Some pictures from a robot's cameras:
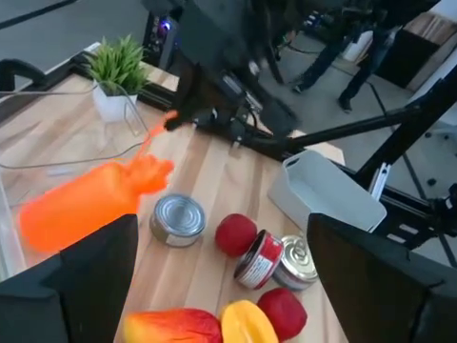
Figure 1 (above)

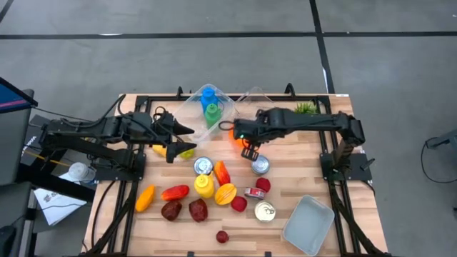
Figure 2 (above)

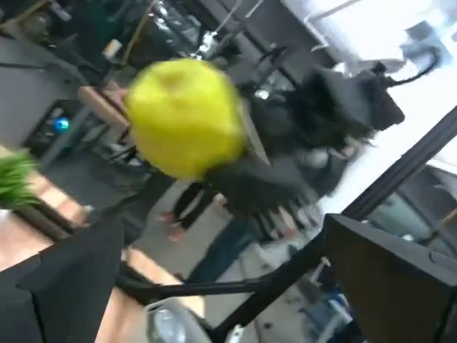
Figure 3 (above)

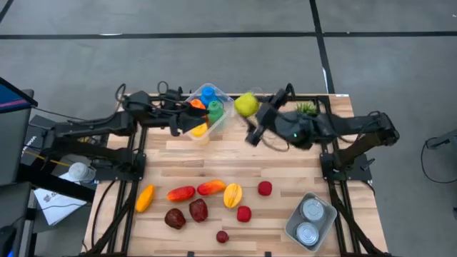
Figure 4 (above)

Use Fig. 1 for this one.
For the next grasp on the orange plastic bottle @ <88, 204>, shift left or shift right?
left
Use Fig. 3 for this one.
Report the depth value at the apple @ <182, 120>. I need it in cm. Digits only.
17.6
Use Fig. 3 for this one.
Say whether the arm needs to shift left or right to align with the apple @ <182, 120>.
left
